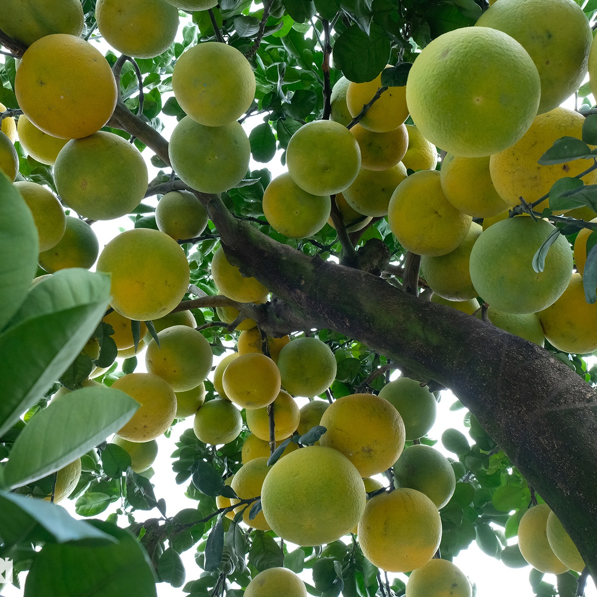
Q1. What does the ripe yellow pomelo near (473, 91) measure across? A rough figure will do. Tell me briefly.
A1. Maybe 142 mm.

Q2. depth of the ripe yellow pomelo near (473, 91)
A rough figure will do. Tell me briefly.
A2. Maybe 738 mm.

